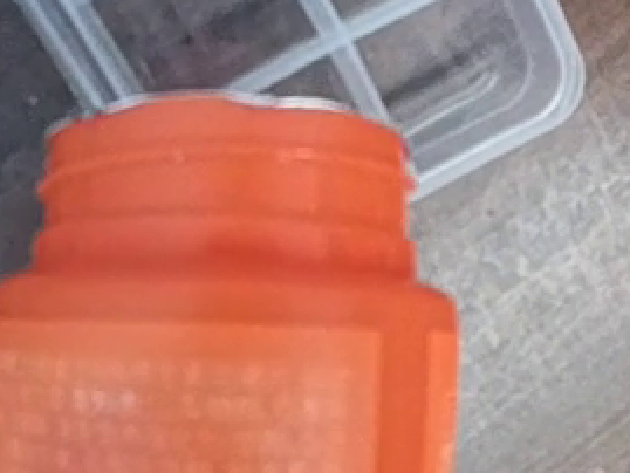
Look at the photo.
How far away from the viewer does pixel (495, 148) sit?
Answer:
around 5.4 in
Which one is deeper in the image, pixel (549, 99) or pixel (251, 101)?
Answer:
pixel (549, 99)
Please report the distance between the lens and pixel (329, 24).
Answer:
around 5.0 in
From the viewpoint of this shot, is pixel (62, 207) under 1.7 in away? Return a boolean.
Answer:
false
